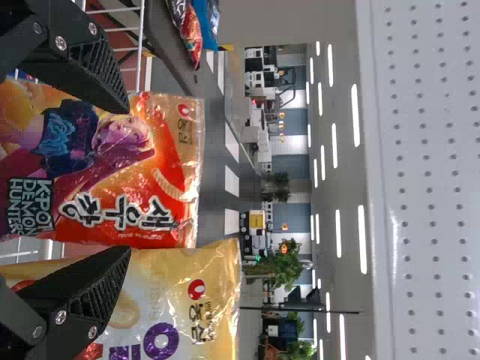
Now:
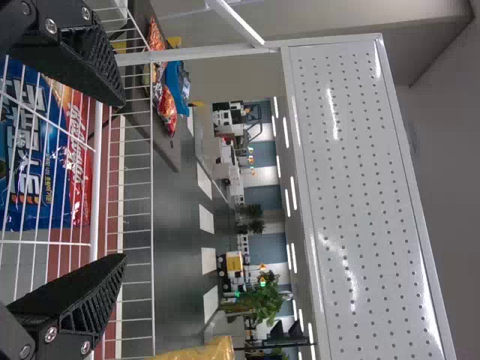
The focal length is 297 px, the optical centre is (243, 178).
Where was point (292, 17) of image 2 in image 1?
out of view
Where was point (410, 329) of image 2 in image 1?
out of view
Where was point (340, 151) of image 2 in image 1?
out of view
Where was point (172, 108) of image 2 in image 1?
[197, 33]
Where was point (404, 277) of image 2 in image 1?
out of view
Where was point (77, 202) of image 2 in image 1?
hidden
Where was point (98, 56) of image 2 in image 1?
on the gripper
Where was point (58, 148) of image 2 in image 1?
out of view
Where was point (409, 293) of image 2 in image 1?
out of view
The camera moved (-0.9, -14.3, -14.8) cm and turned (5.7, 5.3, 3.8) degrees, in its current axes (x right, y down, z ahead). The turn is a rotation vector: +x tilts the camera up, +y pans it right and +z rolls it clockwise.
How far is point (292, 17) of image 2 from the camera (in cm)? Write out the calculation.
Match in image 1: out of view, so can't triangulate
Depth ≈ 188.1 cm
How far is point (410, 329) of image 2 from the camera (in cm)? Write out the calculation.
Match in image 1: out of view, so can't triangulate
Depth ≈ 40.9 cm
